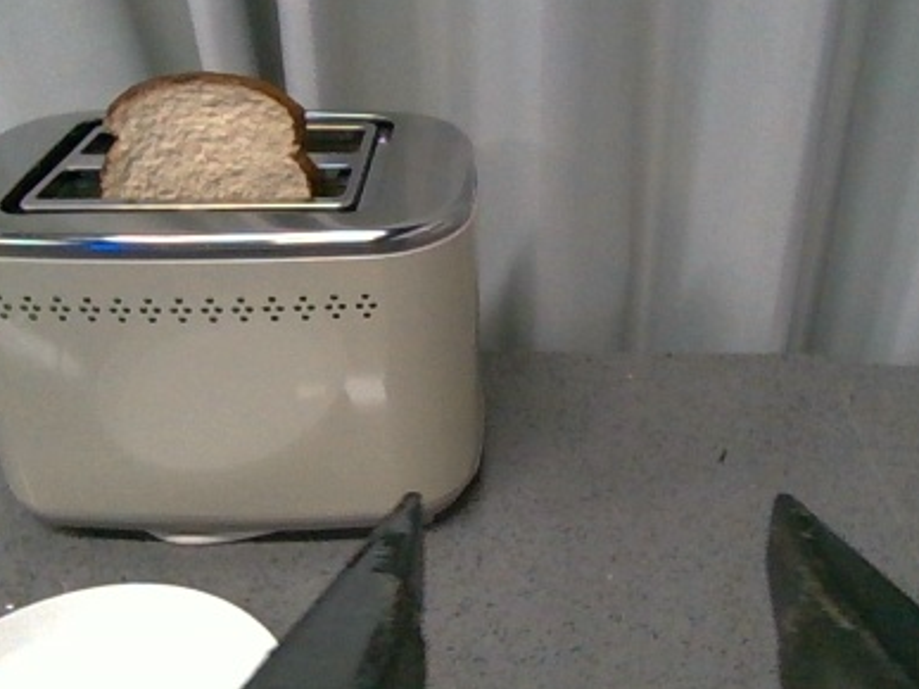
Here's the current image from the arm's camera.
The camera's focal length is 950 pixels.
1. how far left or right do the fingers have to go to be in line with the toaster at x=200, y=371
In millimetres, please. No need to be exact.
143 millimeters left
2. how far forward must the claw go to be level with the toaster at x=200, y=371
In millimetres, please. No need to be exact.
276 millimeters
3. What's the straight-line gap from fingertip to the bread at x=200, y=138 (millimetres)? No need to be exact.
375 millimeters
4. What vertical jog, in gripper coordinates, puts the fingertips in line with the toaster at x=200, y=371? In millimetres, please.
168 millimeters down
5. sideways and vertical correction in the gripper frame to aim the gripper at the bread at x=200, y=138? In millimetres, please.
146 millimeters left / 80 millimeters down
